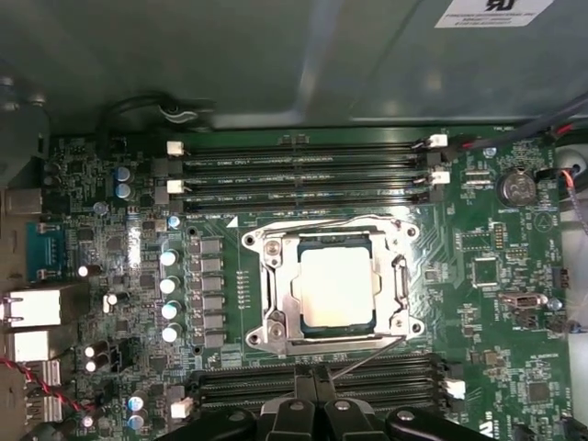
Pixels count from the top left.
**What's the distance from my viewpoint to pixel (x=287, y=189)? Report lengths in cm. Format: JSON**
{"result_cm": 20.7}

**What's the distance between pixel (x=535, y=111) and the cpu cover located at (x=290, y=291)? Report lengths in cm. Format: JSON**
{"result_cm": 17.4}

**What's the depth of the cpu cover located at (x=290, y=291) in this frame? Report lengths in cm. Format: JSON**
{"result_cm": 20.1}

**I want to know how far pixel (x=454, y=272) is from the camera. Report lengths in cm. Format: JSON**
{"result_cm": 21.5}

